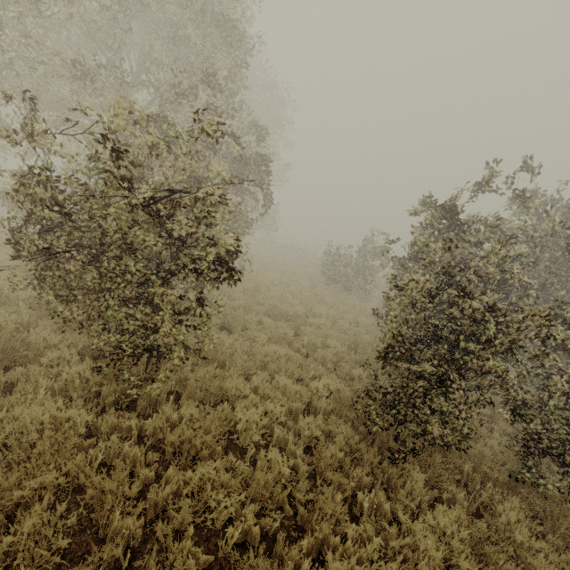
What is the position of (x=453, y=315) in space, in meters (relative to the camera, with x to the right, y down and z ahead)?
(2.63, 0.48, 4.44)

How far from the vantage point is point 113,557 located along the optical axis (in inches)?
104

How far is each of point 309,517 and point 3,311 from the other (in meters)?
6.23

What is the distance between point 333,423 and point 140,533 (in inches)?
135

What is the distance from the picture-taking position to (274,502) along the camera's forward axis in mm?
3789

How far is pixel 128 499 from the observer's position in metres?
3.44

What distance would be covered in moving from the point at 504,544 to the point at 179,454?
4.57 meters

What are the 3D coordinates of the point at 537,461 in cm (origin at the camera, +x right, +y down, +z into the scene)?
(463, 324, 523)

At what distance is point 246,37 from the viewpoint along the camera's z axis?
9.22 m

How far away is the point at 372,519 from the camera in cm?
388

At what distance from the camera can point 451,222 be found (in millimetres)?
6066

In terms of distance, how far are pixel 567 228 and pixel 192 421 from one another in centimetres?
787

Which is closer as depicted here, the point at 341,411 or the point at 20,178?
the point at 20,178

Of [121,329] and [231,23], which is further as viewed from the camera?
[231,23]

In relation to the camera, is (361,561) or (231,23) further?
(231,23)

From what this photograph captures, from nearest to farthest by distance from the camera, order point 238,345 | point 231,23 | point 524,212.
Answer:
1. point 238,345
2. point 231,23
3. point 524,212

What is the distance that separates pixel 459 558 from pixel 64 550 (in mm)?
4319

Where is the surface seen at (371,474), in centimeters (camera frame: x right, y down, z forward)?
(136, 297, 447)

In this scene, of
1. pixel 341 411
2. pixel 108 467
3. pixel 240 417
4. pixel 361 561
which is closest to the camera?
pixel 361 561

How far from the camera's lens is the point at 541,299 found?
27.4 ft

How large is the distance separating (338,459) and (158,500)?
270cm

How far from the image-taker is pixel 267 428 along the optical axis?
511 cm

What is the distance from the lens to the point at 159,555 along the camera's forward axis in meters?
3.00
